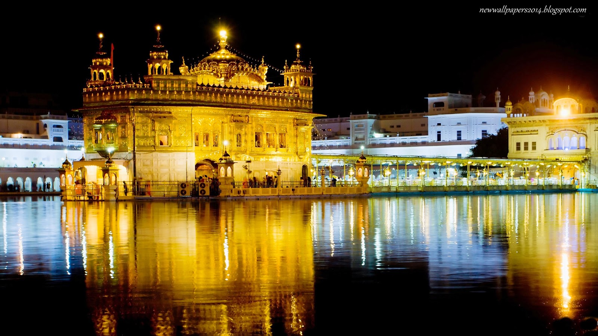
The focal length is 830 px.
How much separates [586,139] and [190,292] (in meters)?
62.6

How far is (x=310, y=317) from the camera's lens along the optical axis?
383 inches

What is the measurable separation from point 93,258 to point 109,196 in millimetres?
25412

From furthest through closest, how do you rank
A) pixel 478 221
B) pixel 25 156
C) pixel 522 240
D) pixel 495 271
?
pixel 25 156 > pixel 478 221 > pixel 522 240 > pixel 495 271

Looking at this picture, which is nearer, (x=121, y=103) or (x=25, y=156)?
(x=121, y=103)

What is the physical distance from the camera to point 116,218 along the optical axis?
25734 mm

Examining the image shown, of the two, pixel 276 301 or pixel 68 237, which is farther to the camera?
pixel 68 237

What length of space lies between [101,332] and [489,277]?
6.04 metres

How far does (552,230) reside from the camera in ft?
67.9

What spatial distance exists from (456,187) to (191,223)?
116ft

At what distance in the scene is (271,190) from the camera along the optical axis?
44.0m

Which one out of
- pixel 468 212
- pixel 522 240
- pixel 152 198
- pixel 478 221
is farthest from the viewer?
pixel 152 198

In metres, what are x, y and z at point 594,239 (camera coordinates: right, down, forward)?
(6.45, 1.56, 18.17)

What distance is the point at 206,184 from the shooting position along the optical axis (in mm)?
43094

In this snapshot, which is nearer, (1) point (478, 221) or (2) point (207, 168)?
(1) point (478, 221)

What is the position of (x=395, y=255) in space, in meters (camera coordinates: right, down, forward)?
(1.76, 1.61, 15.18)

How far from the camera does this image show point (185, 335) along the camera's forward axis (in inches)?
352

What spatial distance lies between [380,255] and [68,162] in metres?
30.2

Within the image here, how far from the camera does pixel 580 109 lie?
232 feet

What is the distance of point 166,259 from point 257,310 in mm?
5054

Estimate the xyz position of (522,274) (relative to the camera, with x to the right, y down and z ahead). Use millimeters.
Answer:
(3427, 1635, 12734)

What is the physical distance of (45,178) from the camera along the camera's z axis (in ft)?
225

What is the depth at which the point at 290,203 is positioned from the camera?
36500mm
